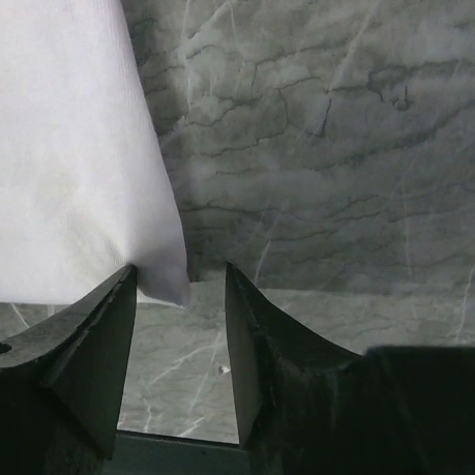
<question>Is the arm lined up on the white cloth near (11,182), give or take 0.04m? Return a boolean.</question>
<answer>false</answer>
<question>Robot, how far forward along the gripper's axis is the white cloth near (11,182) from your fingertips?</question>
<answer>Approx. 1.5cm.</answer>
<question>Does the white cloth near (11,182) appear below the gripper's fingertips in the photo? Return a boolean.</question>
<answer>False.</answer>
